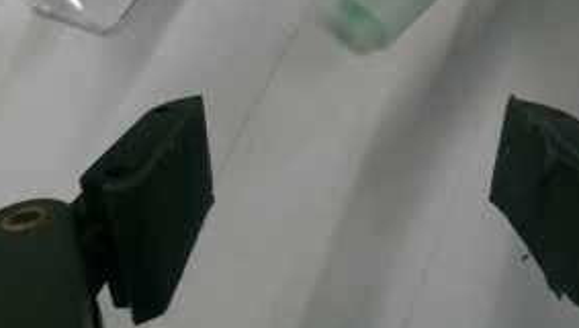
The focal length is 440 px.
<question>How far off is point x=271, y=132 from whoever took this picture?
Options: 0.700 m | 0.099 m | 0.190 m | 0.365 m</question>
<answer>0.190 m</answer>
<question>Compute the depth of point x=340, y=234 in camera coordinates.
Options: 0.050 m | 0.306 m | 0.167 m | 0.091 m</question>
<answer>0.167 m</answer>
<question>What's the range from the camera to point x=492, y=95?
Options: 0.665 m | 0.273 m | 0.175 m | 0.426 m</question>
<answer>0.175 m</answer>
<question>How far away does point x=203, y=177 sit from the point where this was shot?
Options: 0.182 m | 0.054 m | 0.335 m | 0.099 m</question>
<answer>0.099 m</answer>
